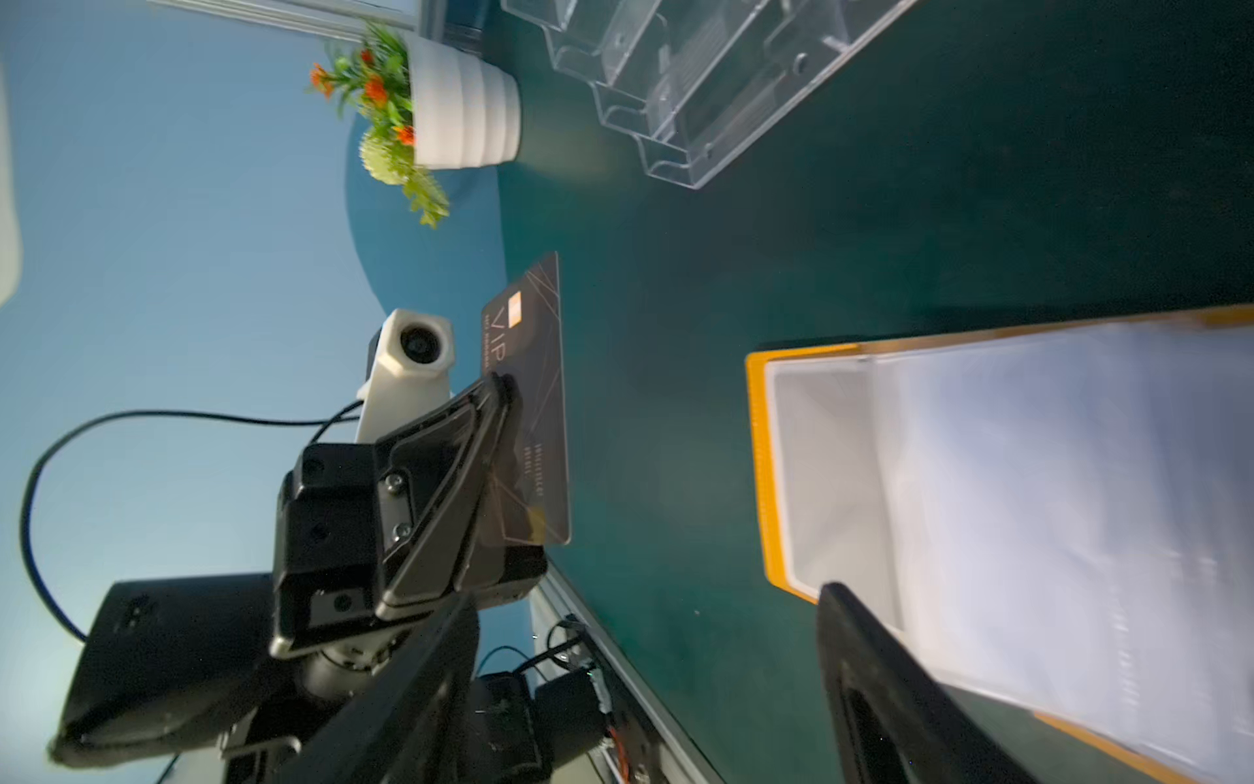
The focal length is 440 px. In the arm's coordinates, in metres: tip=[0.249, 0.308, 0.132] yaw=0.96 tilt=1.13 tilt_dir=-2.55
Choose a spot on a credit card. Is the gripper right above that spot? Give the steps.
Credit card: at (533, 354)
Where the gripper would land: (928, 498)
Error right in the image ≈ -0.059 m
Error up in the image ≈ 0.046 m
Image right, in the arm's axes = (cos(yaw), sin(yaw)) = (cos(0.96), sin(0.96)) = (0.574, 0.819)
Image up, in the arm's axes = (-sin(yaw), cos(yaw)) = (-0.819, 0.574)
Move = error right * image right + error up * image up = -0.059 * (0.574, 0.819) + 0.046 * (-0.819, 0.574) = (-0.072, -0.022) m
New position = tip + move = (0.249, 0.308) + (-0.072, -0.022) = (0.177, 0.286) m
Length of the move = sqrt((-0.072)^2 + (-0.022)^2) = 0.075 m
Lined up (within 0.02 m)? 0.075 >= 0.02, so no
